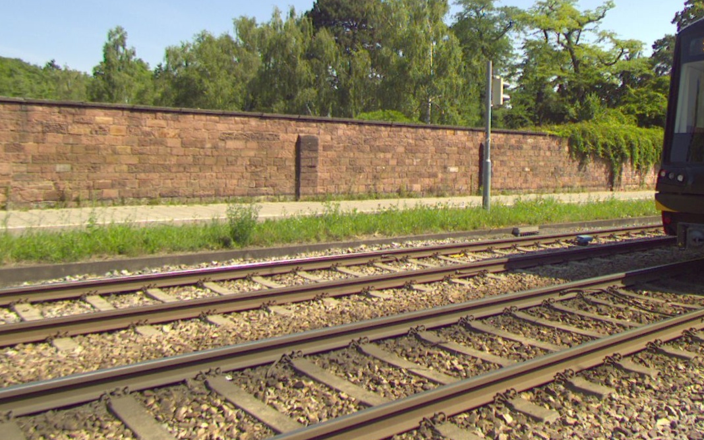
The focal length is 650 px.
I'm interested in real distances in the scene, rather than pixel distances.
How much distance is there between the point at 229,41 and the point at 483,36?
2847cm

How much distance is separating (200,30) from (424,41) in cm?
3154

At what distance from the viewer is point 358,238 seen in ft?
33.7

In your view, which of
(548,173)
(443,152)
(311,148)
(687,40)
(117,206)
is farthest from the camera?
(548,173)

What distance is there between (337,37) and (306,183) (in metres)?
44.1

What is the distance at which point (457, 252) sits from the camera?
10.5 meters

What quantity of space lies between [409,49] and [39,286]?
3351cm

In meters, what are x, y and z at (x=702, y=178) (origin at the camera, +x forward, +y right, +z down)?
(7.20, 3.95, -0.45)

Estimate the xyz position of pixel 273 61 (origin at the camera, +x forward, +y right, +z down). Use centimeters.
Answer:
(5075, -613, -1193)

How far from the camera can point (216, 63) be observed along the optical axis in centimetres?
6298

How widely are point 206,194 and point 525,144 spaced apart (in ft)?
38.5

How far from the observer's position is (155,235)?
8915mm

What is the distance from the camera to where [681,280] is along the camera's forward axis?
8.34 meters

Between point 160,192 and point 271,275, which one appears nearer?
point 271,275

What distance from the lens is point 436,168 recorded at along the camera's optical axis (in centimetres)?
1948

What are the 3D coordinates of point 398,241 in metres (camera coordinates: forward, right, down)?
(10.77, 0.76, 0.34)

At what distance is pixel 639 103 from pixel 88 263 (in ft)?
23.3

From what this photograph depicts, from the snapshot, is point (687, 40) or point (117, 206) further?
point (117, 206)

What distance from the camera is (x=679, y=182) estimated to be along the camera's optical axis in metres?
7.38

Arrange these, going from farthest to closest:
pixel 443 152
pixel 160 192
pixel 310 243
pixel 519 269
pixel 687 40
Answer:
pixel 443 152
pixel 160 192
pixel 310 243
pixel 519 269
pixel 687 40

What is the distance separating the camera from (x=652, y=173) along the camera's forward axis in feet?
25.1

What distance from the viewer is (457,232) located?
38.1 feet

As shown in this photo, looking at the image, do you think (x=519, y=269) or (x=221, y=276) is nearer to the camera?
(x=221, y=276)
